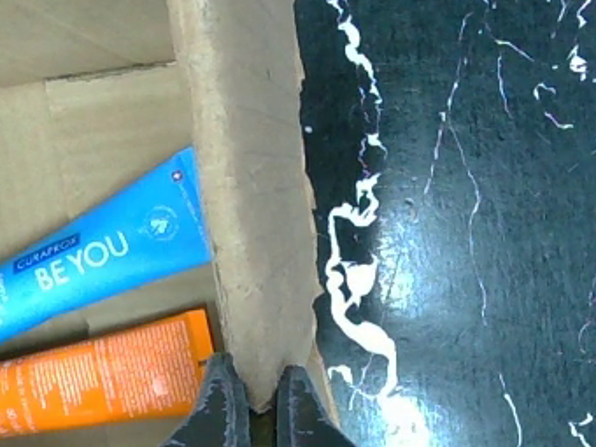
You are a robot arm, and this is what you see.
<question>What's the camera depth reading for the spot at pixel x=486, y=186 in inches?</question>
<answer>11.8</answer>
<question>Less than 7 inches between the lens and the spot at pixel x=41, y=44? Yes or no?</question>
<answer>No.</answer>
<question>Distance of the spot at pixel x=560, y=274 from the lens in inches?</question>
<answer>11.8</answer>
<question>Of the spot at pixel x=265, y=212 and the spot at pixel x=528, y=204, which has the smaller depth?</question>
<answer>spot at pixel x=265, y=212</answer>
